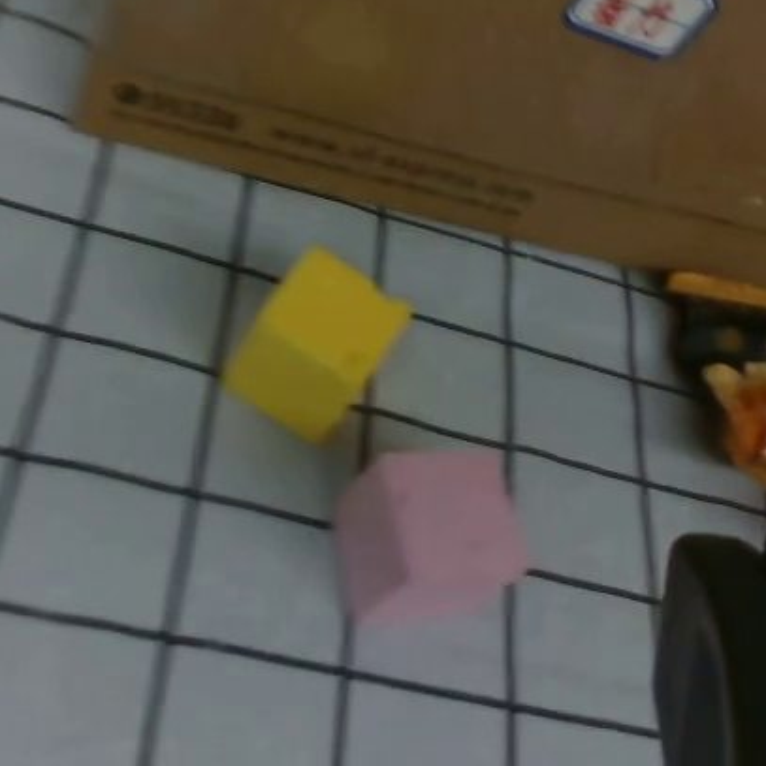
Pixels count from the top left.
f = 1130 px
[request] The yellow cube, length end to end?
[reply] Maybe 5 centimetres.
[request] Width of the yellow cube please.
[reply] About 4 centimetres.
